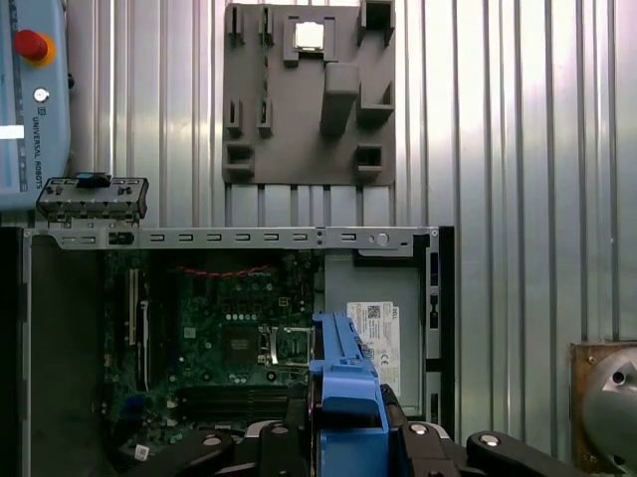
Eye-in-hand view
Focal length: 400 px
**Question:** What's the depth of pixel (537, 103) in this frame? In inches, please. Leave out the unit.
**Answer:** 19.0

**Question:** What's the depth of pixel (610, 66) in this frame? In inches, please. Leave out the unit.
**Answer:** 19.1

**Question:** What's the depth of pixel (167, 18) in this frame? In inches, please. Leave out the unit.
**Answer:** 18.7

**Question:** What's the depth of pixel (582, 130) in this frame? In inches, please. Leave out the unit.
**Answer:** 19.0

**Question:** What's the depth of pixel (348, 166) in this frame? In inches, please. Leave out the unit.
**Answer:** 18.5

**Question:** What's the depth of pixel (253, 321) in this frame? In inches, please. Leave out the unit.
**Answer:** 18.0

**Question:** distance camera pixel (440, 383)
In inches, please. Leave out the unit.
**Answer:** 12.2

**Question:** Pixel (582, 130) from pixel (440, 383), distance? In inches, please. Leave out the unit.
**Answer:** 15.1

